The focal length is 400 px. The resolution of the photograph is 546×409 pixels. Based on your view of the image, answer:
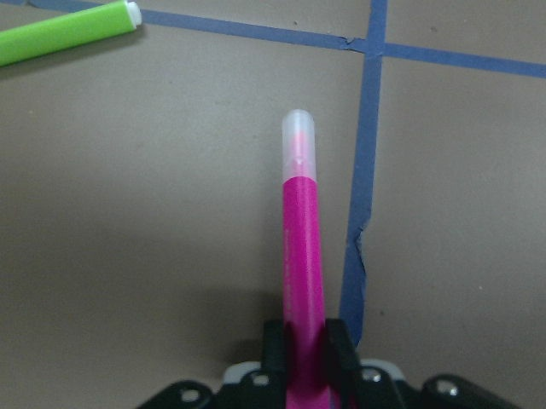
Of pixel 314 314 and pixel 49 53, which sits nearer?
pixel 314 314

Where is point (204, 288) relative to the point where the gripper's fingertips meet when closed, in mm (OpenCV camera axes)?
(-42, -22, 8)

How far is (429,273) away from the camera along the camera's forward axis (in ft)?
0.56

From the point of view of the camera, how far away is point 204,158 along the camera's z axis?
192mm

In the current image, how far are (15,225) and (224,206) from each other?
0.309ft

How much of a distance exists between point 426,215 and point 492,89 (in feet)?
0.28

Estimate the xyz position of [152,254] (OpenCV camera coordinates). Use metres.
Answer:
(-0.054, 0.022, 0.174)

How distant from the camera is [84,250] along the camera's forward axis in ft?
0.57

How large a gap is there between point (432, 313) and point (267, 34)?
0.17 m

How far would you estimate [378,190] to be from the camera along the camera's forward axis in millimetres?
186

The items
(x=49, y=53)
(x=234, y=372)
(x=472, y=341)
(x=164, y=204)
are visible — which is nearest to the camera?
(x=234, y=372)

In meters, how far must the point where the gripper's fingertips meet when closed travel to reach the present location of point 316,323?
0.02

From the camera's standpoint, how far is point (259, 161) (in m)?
0.19

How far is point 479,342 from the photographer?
0.16 meters

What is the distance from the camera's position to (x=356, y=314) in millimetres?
164

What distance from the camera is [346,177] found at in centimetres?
18.8

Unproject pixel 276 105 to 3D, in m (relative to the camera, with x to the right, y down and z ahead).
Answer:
(0.001, -0.051, 0.205)

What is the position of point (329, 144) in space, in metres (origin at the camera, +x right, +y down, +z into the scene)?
(0.027, -0.030, 0.196)

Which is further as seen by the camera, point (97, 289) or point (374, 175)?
point (374, 175)

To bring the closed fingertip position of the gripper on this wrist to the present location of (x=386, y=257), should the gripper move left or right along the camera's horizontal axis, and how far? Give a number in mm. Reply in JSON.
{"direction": "right", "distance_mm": 37}

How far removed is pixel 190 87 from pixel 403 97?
0.11 meters

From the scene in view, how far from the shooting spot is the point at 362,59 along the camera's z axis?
0.22 meters

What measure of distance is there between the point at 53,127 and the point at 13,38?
0.172 feet

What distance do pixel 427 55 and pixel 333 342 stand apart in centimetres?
16.6

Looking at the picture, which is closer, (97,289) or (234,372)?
(234,372)

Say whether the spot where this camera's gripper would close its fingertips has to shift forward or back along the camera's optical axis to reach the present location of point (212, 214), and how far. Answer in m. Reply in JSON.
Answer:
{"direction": "forward", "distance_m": 0.021}

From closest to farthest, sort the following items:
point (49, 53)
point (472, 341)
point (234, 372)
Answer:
point (234, 372) < point (472, 341) < point (49, 53)
